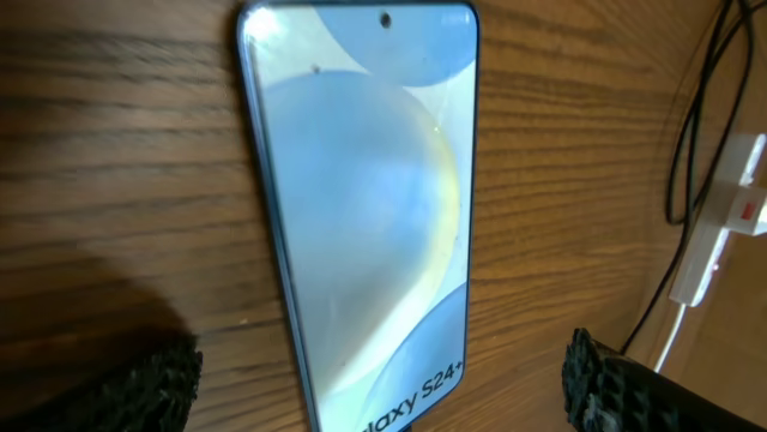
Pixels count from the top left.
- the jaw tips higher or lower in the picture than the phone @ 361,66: lower
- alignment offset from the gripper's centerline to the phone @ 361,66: left: 0.5 cm, up: 6.3 cm
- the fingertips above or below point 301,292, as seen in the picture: below
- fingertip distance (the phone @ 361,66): 7.2 cm
